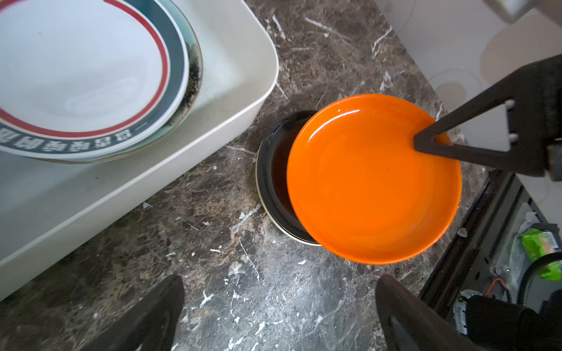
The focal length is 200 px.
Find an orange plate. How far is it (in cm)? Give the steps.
Location: (375, 194)
Edge pixels: (301, 222), (419, 152)
Apparent size = sqrt((419 - 301)^2 + (222 - 152)^2) = 137 px
Physical size ≈ 13.0 cm
Depth = focal length * physical size / apparent size = 200 * 13.0 / 137 = 19.0 cm
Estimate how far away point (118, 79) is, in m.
0.186
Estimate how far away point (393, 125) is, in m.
0.196
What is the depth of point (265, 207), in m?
0.208
